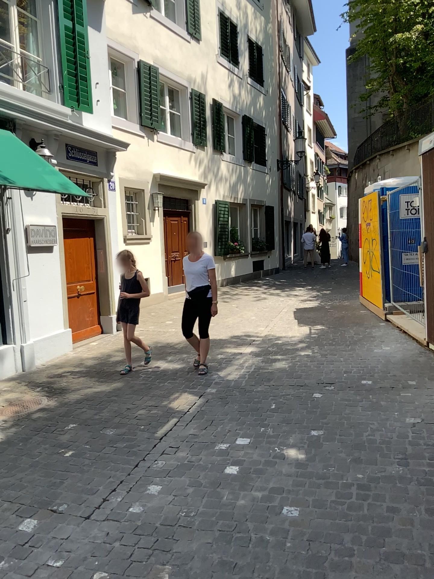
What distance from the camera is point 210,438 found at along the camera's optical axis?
3.75 meters

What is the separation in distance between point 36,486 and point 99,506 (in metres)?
0.53

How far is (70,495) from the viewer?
3.02 meters

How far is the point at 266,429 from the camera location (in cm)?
385

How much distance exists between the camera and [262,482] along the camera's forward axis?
10.00 feet

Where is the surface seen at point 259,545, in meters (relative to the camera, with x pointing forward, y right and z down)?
(2.44, 0.21, 1.30)

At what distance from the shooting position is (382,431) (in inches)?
142

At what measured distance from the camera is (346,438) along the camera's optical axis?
356 centimetres

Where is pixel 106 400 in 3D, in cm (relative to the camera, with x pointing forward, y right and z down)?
(468, -109, 109)

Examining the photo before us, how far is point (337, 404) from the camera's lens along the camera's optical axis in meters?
4.26

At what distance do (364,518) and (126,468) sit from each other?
1.61 m

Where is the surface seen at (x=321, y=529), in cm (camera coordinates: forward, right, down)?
(252, 54, 126)

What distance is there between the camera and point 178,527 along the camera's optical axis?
2639 millimetres

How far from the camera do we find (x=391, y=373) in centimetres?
498

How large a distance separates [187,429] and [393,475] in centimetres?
165
